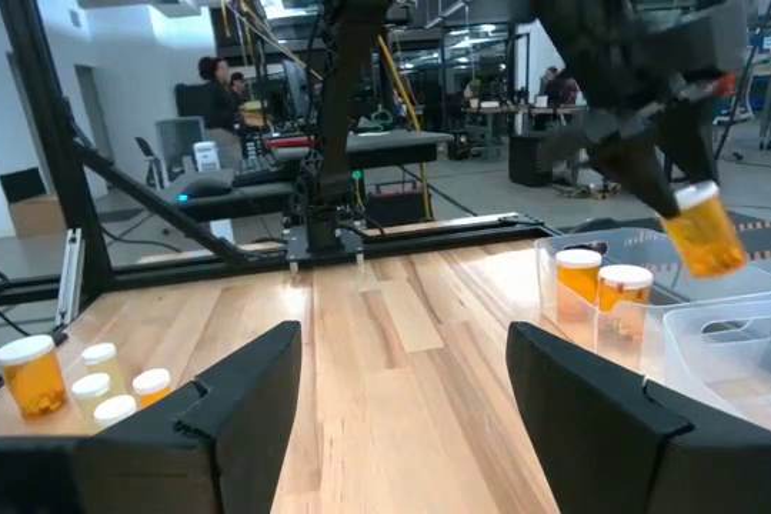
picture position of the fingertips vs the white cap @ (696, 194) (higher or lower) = lower
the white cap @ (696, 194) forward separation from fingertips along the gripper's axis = 26.2 cm
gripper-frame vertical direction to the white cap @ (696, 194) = down
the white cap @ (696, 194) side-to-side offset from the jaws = right: 24.9 cm
